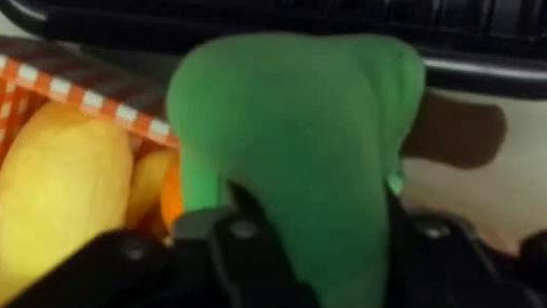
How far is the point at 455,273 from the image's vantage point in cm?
11.8

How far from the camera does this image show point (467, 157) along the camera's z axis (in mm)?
311

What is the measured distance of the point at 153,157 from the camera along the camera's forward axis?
29.7cm

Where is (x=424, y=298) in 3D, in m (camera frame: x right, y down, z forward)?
(0.021, 0.020, 0.115)

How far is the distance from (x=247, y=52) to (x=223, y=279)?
60 mm

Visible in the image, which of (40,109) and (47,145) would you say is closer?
(47,145)

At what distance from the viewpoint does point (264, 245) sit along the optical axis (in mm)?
125

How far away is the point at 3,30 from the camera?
0.320m

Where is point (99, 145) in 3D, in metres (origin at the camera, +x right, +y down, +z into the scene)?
(-0.065, -0.003, 0.280)

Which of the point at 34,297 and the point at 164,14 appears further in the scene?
the point at 164,14

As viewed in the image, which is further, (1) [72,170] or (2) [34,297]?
(1) [72,170]

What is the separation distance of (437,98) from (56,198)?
148mm

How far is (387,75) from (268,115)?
0.123 ft

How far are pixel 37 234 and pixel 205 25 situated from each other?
0.100 meters

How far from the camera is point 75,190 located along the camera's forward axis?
0.278 metres

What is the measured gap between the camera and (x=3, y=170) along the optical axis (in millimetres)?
287

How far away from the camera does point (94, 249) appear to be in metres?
0.120

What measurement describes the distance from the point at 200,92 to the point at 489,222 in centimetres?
19.5

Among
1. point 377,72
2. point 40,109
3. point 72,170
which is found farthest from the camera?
point 40,109

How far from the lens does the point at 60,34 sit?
0.285 m

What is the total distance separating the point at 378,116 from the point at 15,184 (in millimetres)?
168

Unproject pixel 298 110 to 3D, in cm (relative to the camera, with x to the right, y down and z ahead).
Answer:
(0.4, -0.9, 15.0)

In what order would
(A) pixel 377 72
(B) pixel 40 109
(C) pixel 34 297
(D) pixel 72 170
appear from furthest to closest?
(B) pixel 40 109 > (D) pixel 72 170 > (A) pixel 377 72 > (C) pixel 34 297
